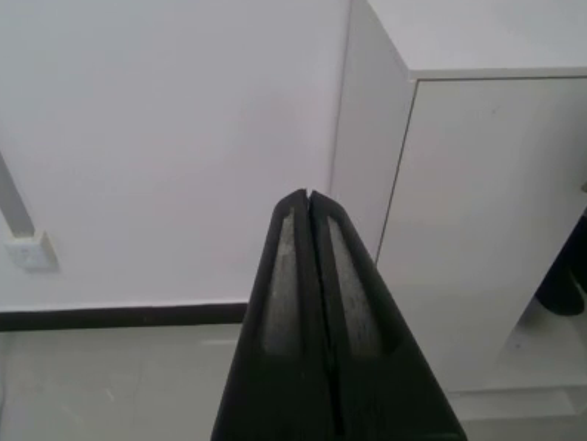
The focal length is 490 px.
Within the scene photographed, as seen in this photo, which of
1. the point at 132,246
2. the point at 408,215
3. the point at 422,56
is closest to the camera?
the point at 422,56

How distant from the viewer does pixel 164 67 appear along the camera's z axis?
0.673 m

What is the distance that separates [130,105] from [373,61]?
0.370 m

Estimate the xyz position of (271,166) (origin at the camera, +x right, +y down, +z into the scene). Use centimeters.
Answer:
(-3.7, -8.9, 80.1)

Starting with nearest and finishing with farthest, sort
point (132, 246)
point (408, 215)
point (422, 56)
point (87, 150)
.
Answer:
point (422, 56)
point (408, 215)
point (87, 150)
point (132, 246)

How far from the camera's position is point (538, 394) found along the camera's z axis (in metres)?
0.975

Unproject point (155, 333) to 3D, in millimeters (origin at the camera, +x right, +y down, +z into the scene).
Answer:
(-300, 246, 1044)

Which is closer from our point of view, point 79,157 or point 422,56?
point 422,56

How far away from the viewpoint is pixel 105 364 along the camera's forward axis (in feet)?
3.259

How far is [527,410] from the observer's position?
3.177ft

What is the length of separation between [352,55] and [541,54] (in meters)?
0.241

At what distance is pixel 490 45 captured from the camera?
1.451 ft

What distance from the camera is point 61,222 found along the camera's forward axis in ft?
2.770

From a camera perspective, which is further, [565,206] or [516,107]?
[565,206]

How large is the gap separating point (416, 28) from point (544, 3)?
15.8 centimetres

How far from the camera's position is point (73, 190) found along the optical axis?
79.8 centimetres

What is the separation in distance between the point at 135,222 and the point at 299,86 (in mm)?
383

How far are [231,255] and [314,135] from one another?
0.303 metres

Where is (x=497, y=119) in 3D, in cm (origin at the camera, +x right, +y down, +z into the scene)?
(18.5, -9.2, 45.3)

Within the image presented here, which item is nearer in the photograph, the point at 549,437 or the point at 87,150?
the point at 87,150

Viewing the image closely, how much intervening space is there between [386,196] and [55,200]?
585mm

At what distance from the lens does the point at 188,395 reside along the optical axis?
0.958 metres

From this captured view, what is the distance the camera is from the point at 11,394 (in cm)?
94.5
